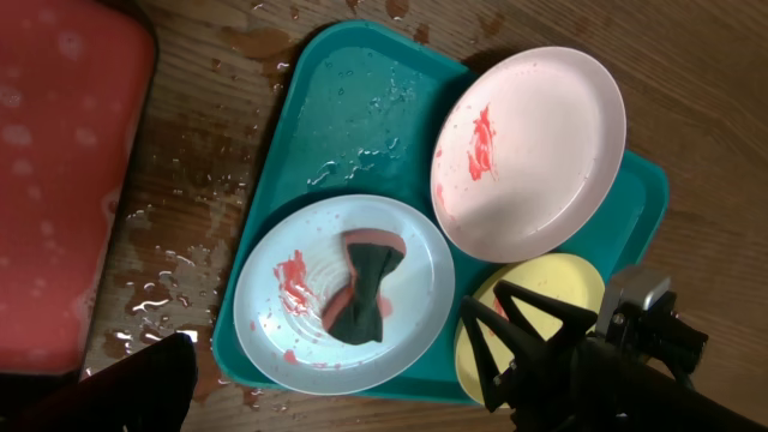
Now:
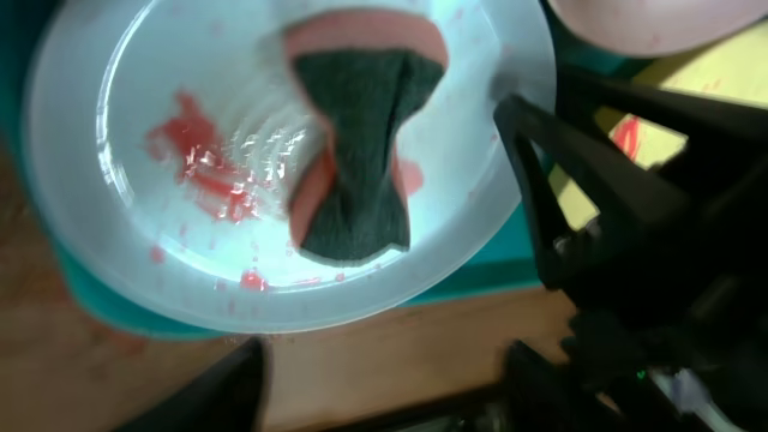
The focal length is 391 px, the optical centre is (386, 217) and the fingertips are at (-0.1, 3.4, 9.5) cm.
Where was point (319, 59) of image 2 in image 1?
[358, 245]
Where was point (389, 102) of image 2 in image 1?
[381, 265]
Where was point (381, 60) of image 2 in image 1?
[380, 249]
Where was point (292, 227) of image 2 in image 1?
[323, 322]
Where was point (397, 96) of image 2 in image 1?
[385, 263]
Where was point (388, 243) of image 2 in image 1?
[371, 339]
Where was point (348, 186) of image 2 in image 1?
[358, 299]
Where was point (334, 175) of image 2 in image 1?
[352, 294]
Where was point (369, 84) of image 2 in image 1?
[374, 257]
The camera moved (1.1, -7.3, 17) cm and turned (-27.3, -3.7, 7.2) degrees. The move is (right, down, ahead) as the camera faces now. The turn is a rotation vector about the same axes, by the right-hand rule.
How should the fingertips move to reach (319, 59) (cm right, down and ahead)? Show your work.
Same point in image 1: (358, 245)
Lens distortion: small
Without the rotation = (358, 245) rotated by (27.3, 3.7, -7.2) degrees = (374, 52)
Disparity in x = 374 - 319 = 55 px
Pixels from centre = 374 - 386 = -12 px
Depth = (focal length × move right - pixels from centre × move ahead) / disparity = (391 × 1.1 - (-12) × 17) / 55 = (430.1 - (-204)) / 55 = 634.1 / 55 = 11.5 cm
Right of the camera = (x - centre x) × depth / focal length = (319 - 386) × 11.5 / 391 = -2.0 cm
Down from the camera = (y - centre y) × depth / focal length = (59 - 217) × 11.5 / 391 = -4.6 cm
Offset = (right, down, depth) - fingertips = (-2.0, -4.6, 11.5) - (-0.1, 3.4, 9.5) = (-1.9, -8.0, 2.0) cm
Is that point where the fingertips would close? no
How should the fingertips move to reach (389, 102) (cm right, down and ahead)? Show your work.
Same point in image 1: (381, 265)
Lens distortion: small
Without the rotation = (381, 265) rotated by (27.3, 3.7, -7.2) degrees = (401, 71)
Disparity in y = 71 - 102 = -31 px
Pixels from centre = 71 - 217 = -146 px
Depth = (focal length × move down - pixels from centre × move ahead) / disparity = (391 × (-7.3) - (-146) × 17) / (-31) = (-2854.3 - (-2482)) / (-31) = -372.3 / (-31) = 12.0 cm
Right of the camera = (x - centre x) × depth / focal length = (389 - 386) × 12.0 / 391 = 0.1 cm
Down from the camera = (y - centre y) × depth / focal length = (102 - 217) × 12.0 / 391 = -3.5 cm
Offset = (right, down, depth) - fingertips = (0.1, -3.5, 12.0) - (-0.1, 3.4, 9.5) = (0.2, -6.9, 2.5) cm
Is that point where the fingertips would close? no
